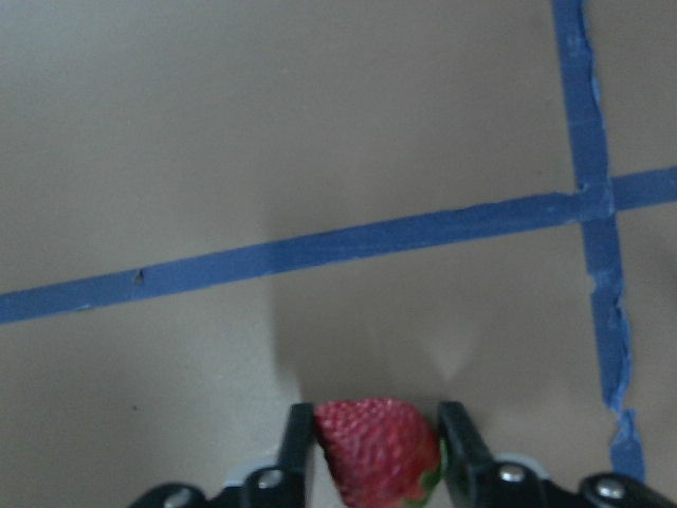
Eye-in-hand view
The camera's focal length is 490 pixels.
distance, fingertips to the strawberry at (379, 443) (cm):
2.7
